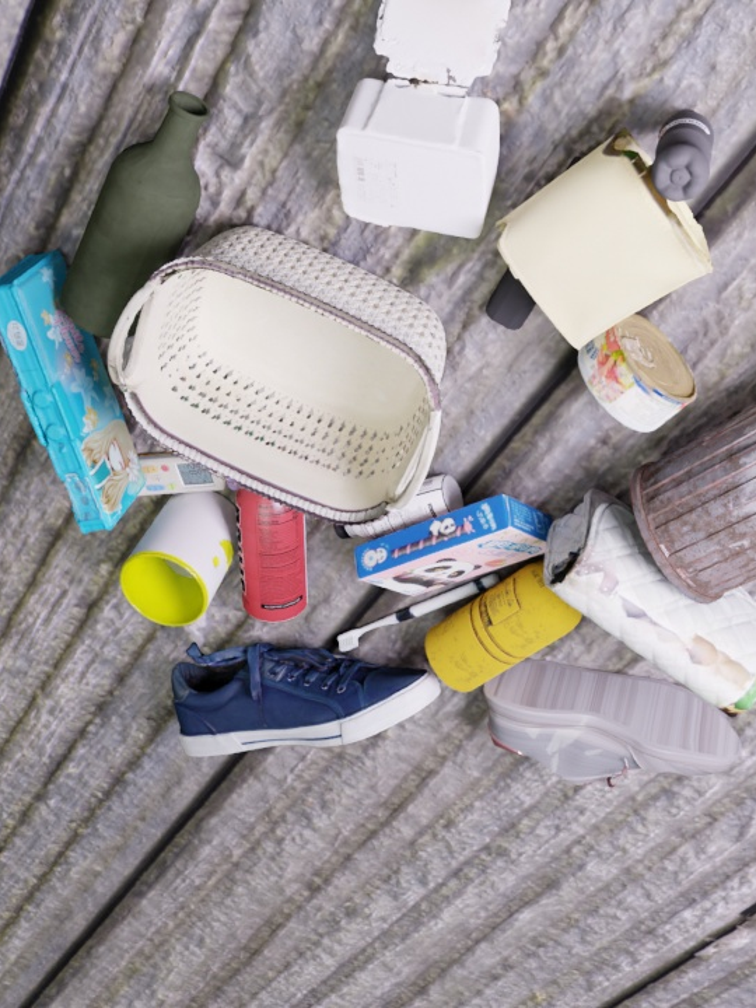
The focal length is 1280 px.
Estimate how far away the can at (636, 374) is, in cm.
95.9
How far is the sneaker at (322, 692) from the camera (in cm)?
124.4
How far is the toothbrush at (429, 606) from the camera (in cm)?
120.0
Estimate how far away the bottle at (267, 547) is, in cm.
115.2
